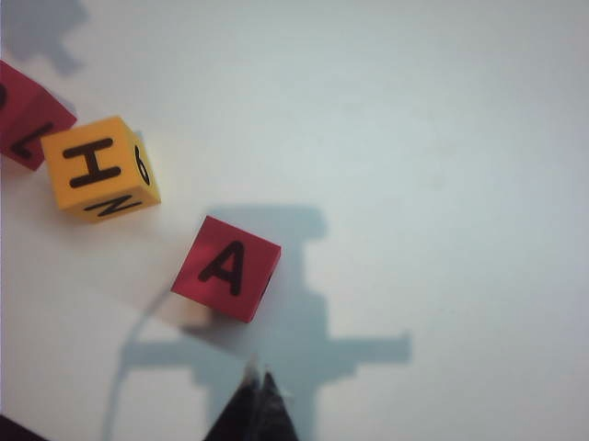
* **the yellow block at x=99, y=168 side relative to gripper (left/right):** Left
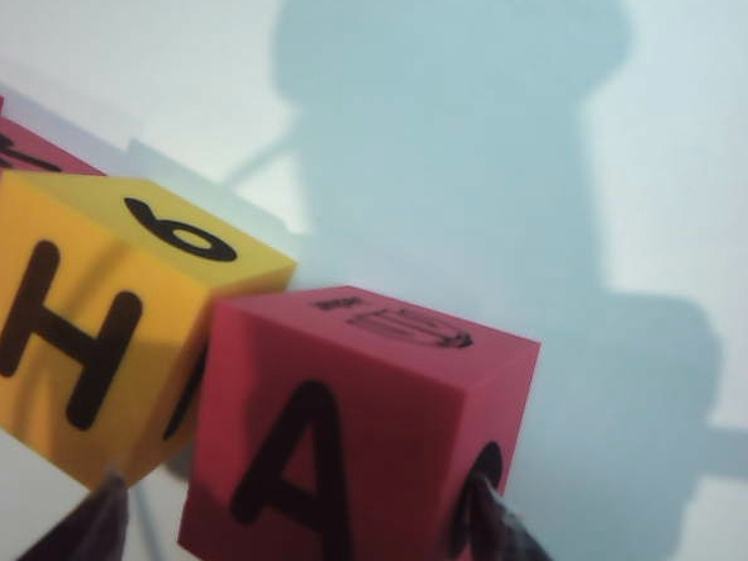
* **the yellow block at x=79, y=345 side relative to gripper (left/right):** Left
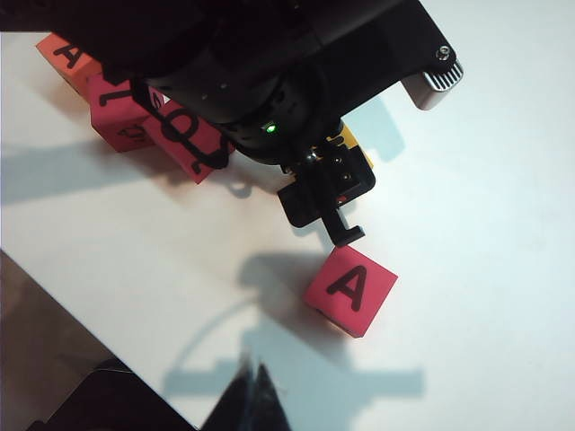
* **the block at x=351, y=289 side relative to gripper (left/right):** Right
